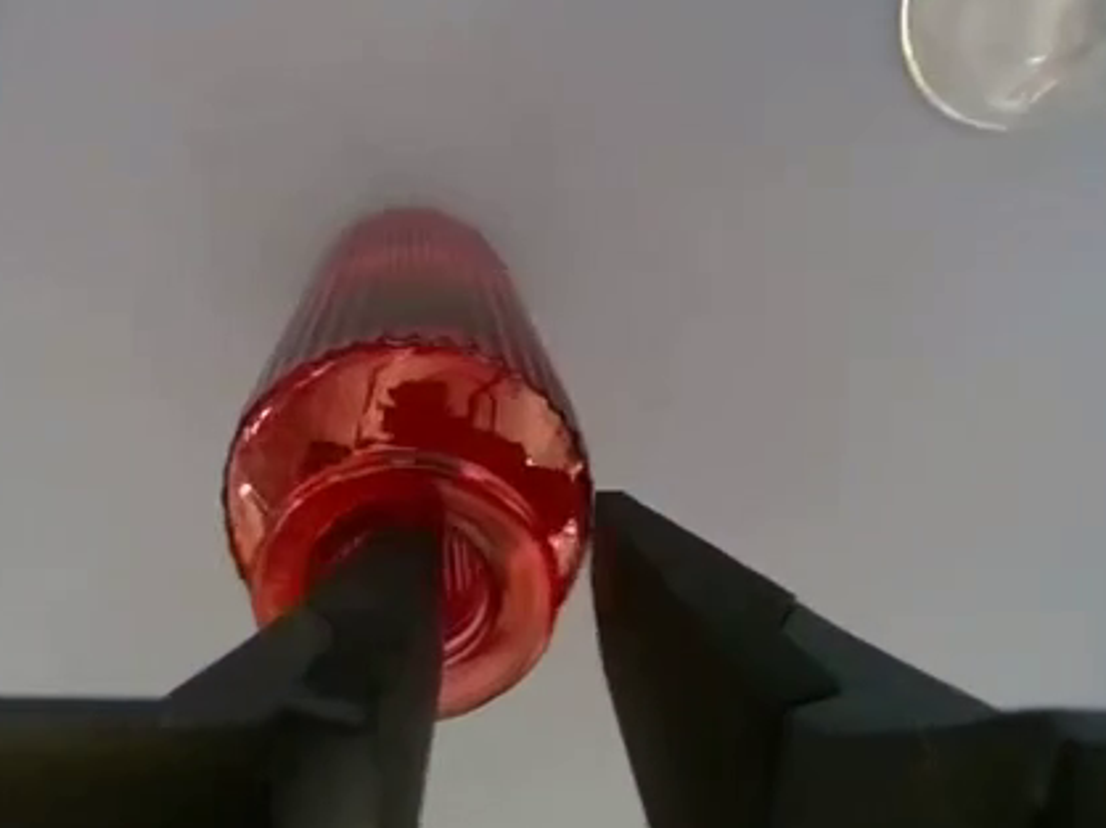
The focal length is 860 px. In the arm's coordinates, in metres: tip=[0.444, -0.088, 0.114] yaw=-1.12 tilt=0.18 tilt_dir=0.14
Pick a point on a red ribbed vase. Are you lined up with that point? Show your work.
Red ribbed vase: pixel (406, 514)
Spot straight below the gripper: (512, 526)
Gap right in the image ≈ -0.014 m
Gap up in the image ≈ 0.007 m
Image right, in the arm's axes = (cos(yaw), sin(yaw)) = (cos(-1.12), sin(-1.12)) = (0.436, -0.900)
Image up, in the arm's axes = (-sin(yaw), cos(yaw)) = (0.900, 0.436)
Move = gap right * image right + gap up * image up = -0.014 * (0.436, -0.900) + 0.007 * (0.900, 0.436) = (0.000, 0.016) m
New position = tip + move = (0.444, -0.088) + (0.000, 0.016) = (0.444, -0.072) m
Distance to move = sqrt(0.000^2 + 0.016^2) = 0.016 m
Lined up (within 0.02 m)? 0.016 < 0.02, so yes
